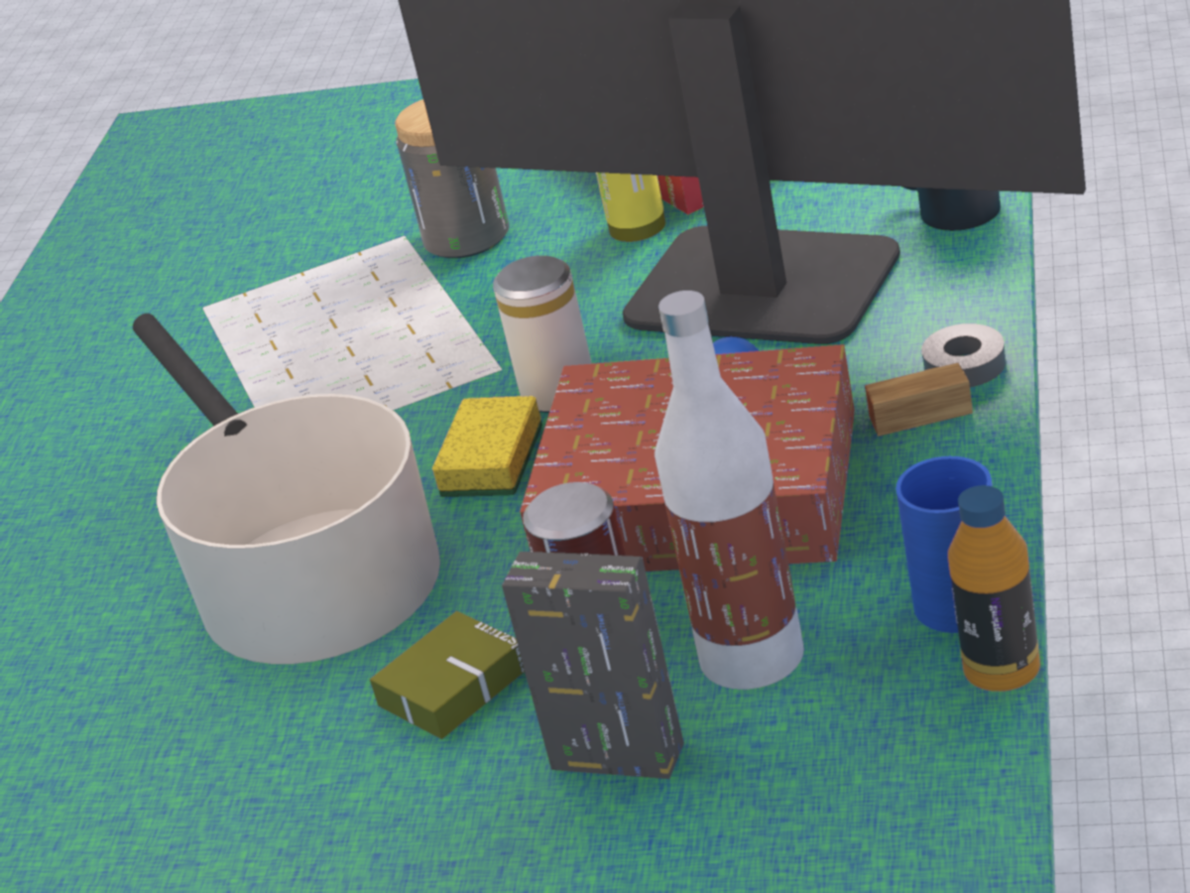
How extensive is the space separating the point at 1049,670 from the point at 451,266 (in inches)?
43.91

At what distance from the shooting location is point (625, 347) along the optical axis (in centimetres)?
210.3

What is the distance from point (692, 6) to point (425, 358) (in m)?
0.406

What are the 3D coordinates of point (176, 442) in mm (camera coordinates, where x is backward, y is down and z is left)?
(-2117, -4, 372)

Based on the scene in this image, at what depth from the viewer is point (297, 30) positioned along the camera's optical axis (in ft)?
16.956

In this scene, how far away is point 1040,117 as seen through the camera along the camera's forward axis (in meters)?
1.919

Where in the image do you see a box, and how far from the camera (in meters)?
(448, 675), 1.728 meters

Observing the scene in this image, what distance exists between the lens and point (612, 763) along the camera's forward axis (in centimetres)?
164.0

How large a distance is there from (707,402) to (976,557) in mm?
206

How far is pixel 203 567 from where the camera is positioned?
70.42 inches

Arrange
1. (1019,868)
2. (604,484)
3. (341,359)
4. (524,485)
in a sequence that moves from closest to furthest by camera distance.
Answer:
(1019,868)
(604,484)
(524,485)
(341,359)

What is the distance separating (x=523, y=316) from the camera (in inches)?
78.01

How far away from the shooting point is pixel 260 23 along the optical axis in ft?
17.190

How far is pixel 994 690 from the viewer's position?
164.2 cm

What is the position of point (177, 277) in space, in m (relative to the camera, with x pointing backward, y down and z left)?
(-2.374, -0.168, 0.416)

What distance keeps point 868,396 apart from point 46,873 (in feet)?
2.415

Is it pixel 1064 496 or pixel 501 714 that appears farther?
pixel 1064 496

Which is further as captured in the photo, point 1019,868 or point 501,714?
point 501,714
